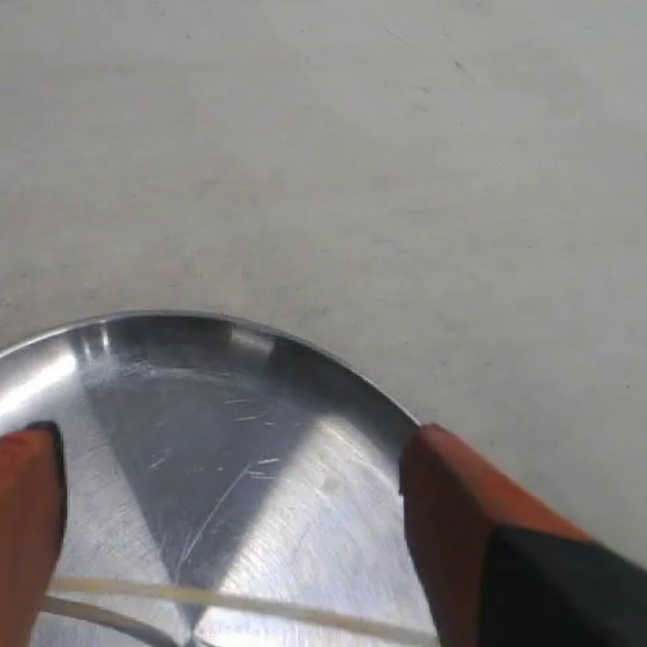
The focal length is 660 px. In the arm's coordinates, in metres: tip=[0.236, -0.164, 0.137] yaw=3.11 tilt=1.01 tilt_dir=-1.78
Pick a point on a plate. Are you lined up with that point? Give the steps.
Plate: at (231, 452)
Where the gripper would land if lowered vertically: (135, 612)
Gap right in the image ≈ 0.033 m
Gap up in the image ≈ 0.059 m
Image right, in the arm's axes = (cos(yaw), sin(yaw)) = (cos(3.11), sin(3.11)) = (-1.000, 0.032)
Image up, in the arm's axes = (-sin(yaw), cos(yaw)) = (-0.032, -1.000)
Move = gap right × image right + gap up × image up = 0.033 × (-1.000, 0.032) + 0.059 × (-0.032, -1.000) = (-0.035, -0.058) m
New position = tip + move = (0.236, -0.164) + (-0.035, -0.058) = (0.201, -0.222) m
Distance to move = √((-0.035)² + (-0.058)²) = 0.068 m
Lined up (within 0.02 m)? 0.068 ≥ 0.02, so no
